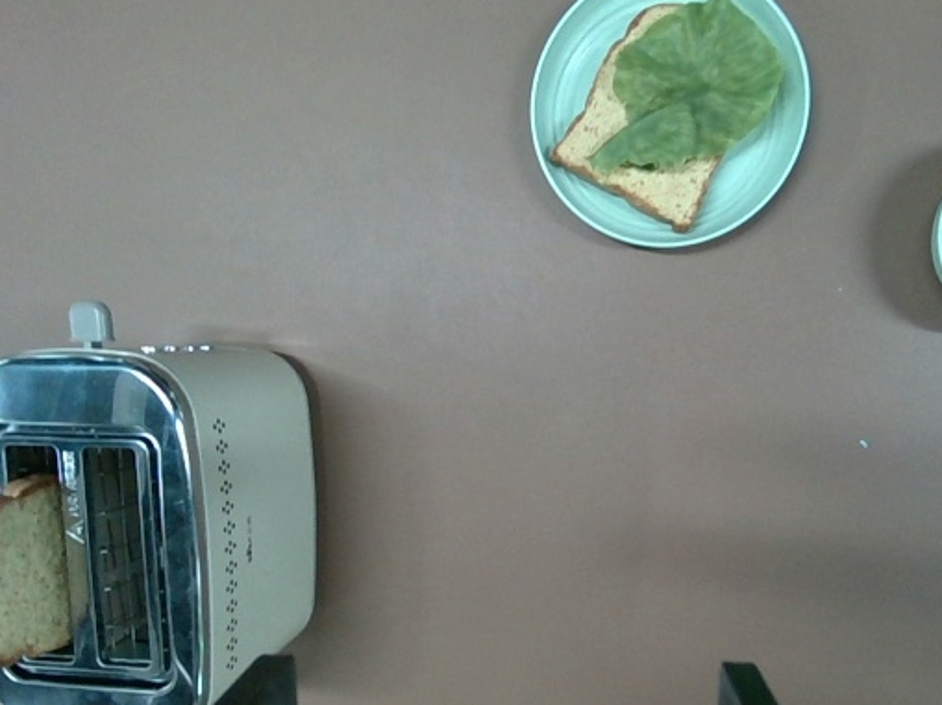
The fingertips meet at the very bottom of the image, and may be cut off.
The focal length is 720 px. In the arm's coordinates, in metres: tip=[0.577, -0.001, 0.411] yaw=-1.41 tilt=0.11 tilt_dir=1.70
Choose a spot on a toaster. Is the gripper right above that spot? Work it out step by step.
Toaster: pixel (141, 531)
Where the gripper would land: (597, 463)
Error right in the picture ≈ -0.270 m
Error up in the picture ≈ -0.018 m
Picture right, in the arm's axes = (cos(yaw), sin(yaw)) = (cos(-1.41), sin(-1.41)) = (0.160, -0.987)
Picture up, in the arm's axes = (-sin(yaw), cos(yaw)) = (0.987, 0.160)
Move = error right × picture right + error up × picture up = -0.270 × (0.160, -0.987) + (-0.018) × (0.987, 0.160) = (-0.061, 0.264) m
Goal = tip + move = (0.577, -0.001) + (-0.061, 0.264) = (0.516, 0.263) m
Distance to move = √((-0.061)² + 0.264²) = 0.271 m
Lined up (within 0.02 m)? 0.271 ≥ 0.02, so no
